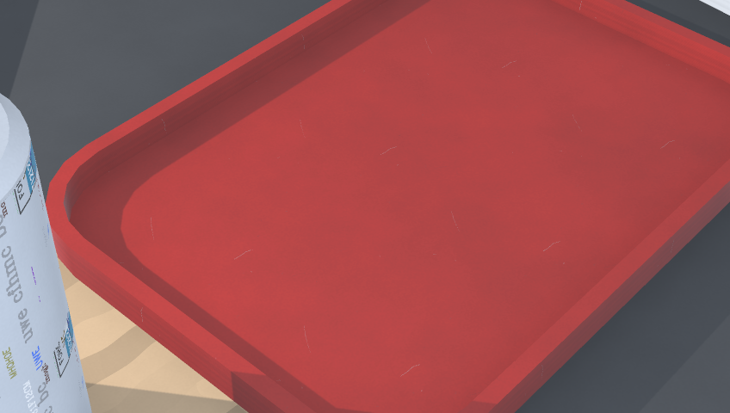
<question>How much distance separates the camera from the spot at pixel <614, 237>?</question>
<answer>It's 43.2 cm away.</answer>
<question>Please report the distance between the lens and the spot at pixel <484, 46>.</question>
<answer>Estimated at 51.6 cm.</answer>
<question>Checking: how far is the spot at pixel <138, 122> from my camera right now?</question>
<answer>The spot at pixel <138, 122> sits about 45.7 cm away.</answer>
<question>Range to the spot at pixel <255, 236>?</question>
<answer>It's roughly 43.0 cm from the lens.</answer>
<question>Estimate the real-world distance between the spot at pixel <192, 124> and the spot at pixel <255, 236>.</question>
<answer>Close to 6.8 cm.</answer>
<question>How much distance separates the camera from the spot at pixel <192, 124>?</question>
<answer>Looks like 47.5 cm.</answer>
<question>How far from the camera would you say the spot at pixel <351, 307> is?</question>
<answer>The camera is 40.6 cm from the spot at pixel <351, 307>.</answer>
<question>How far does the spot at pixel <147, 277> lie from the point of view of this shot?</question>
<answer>Close to 41.5 cm.</answer>
